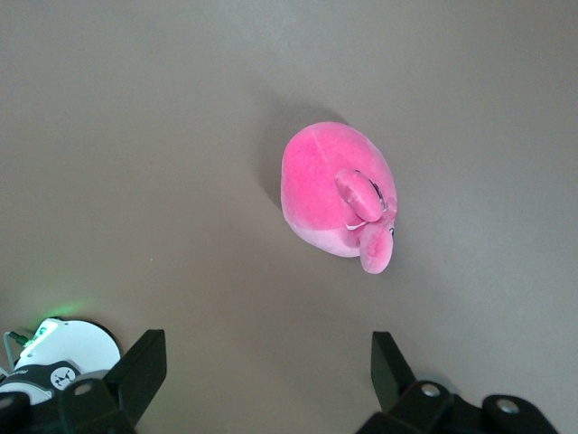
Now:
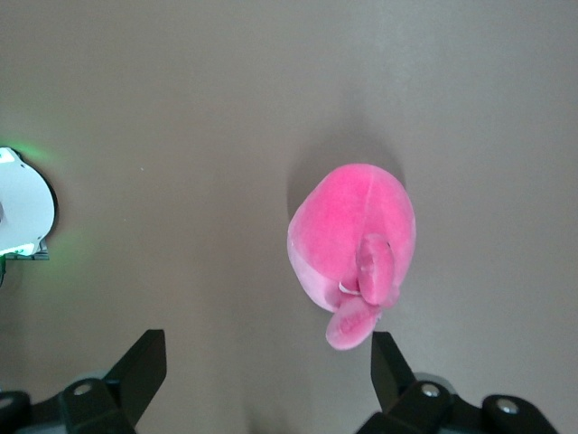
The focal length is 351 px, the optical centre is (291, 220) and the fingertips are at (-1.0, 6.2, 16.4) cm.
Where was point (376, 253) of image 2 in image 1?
[349, 182]
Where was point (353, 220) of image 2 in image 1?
[321, 173]
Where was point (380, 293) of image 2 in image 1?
[373, 207]
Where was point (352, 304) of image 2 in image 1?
[366, 232]
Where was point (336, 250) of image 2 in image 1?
[325, 204]
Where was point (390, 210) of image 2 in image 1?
[343, 147]
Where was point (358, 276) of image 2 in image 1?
[352, 208]
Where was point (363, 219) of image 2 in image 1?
[328, 167]
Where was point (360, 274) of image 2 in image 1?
[351, 206]
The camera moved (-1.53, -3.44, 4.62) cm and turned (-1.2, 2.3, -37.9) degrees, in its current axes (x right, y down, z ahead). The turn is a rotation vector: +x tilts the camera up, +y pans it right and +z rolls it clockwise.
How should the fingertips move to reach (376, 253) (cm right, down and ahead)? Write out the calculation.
In image 1: (349, 182)
Lens distortion: small
With the camera's turn undone = (349, 182) rotated by (1.2, -2.3, 37.9) degrees = (349, 214)
Parallax in y = 214 - 253 = -39 px
Pixels from centre = 214 - 220 = -6 px
Depth = (focal length * move down - pixels from centre * move ahead) / parallax = (351 * (-3.44) - (-6) * 4.62) / (-39) = (-1207.44 - (-27.72)) / (-39) = -1179.72 / (-39) = 30.2 cm
Right of the camera = (x - centre x) * depth / focal length = (376 - 291) * 30.2 / 351 = 7.3 cm
Down from the camera = (y - centre y) * depth / focal length = (253 - 220) * 30.2 / 351 = 2.8 cm
Offset = (right, down, depth) - fingertips = (7.3, 2.8, 30.2) - (-1.0, 6.2, 16.4) = (8.3, -3.4, 13.8) cm
Between the fingers? no
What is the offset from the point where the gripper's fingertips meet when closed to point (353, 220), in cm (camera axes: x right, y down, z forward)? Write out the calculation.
In image 1: (321, 173)
Lens distortion: small
With the camera's turn undone = (321, 173) rotated by (1.2, -2.3, 37.9) degrees = (333, 190)
Parallax in y = 190 - 220 = -30 px
Pixels from centre = 190 - 220 = -30 px
Depth = (focal length * move down - pixels from centre * move ahead) / parallax = (351 * (-3.44) - (-30) * 4.62) / (-30) = (-1207.44 - (-138.6)) / (-30) = -1068.84 / (-30) = 35.6 cm
Right of the camera = (x - centre x) * depth / focal length = (353 - 291) * 35.6 / 351 = 6.3 cm
Down from the camera = (y - centre y) * depth / focal length = (220 - 220) * 35.6 / 351 = 0.0 cm
Offset = (right, down, depth) - fingertips = (6.3, 0.0, 35.6) - (-1.0, 6.2, 16.4) = (7.3, -6.2, 19.2) cm
Between the fingers? no
